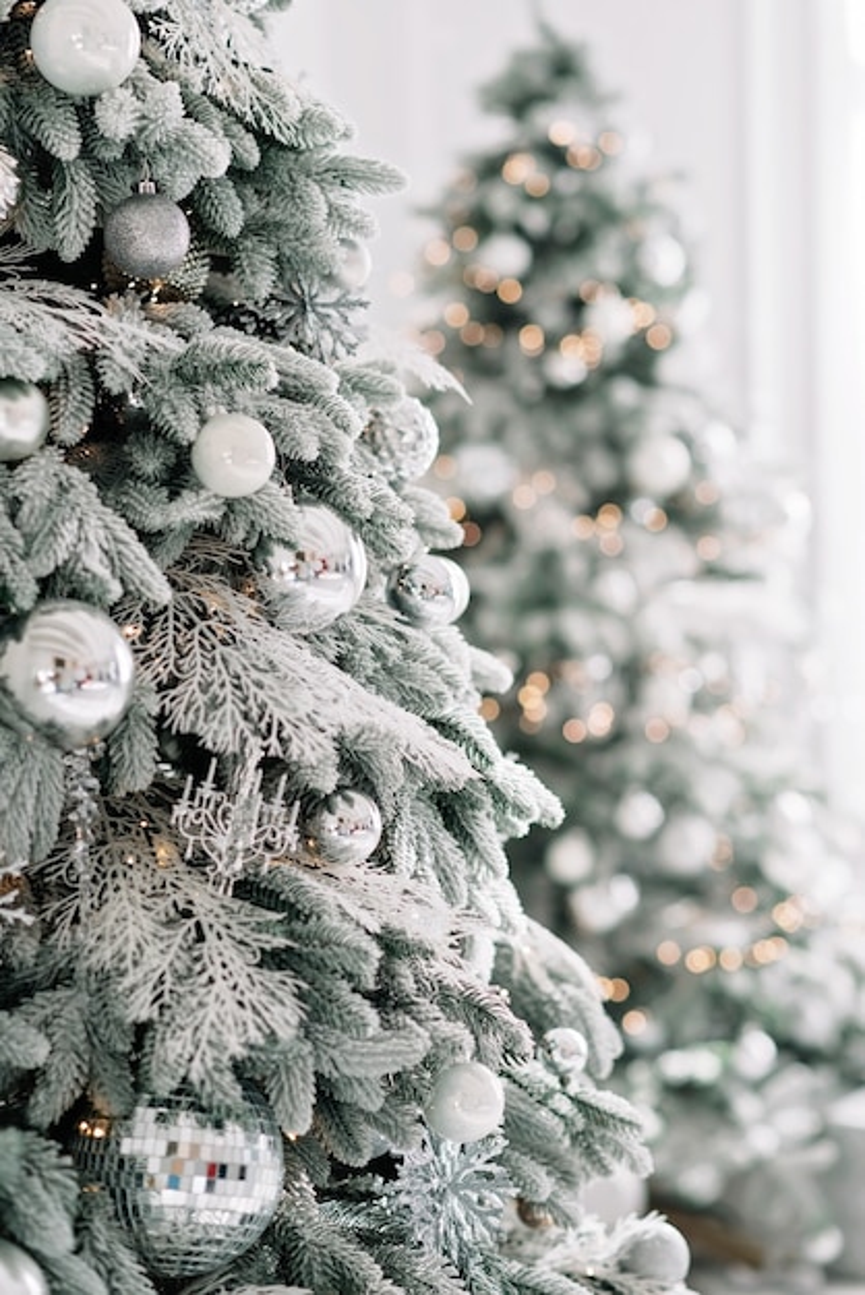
In this image, the depth of the mirrored disco ball ornament at (187,1178) is roughly 1.91 meters.
The distance between the lens and the white ball ornament at (234,456) is 1.96 meters.
A straight line from the white ball ornament at (234,456) to the mirrored disco ball ornament at (187,1178) would be 0.52 meters long.
The real-world distance between the spot at pixel (96,884) and the spot at pixel (203,832) is approximately 0.09 meters.
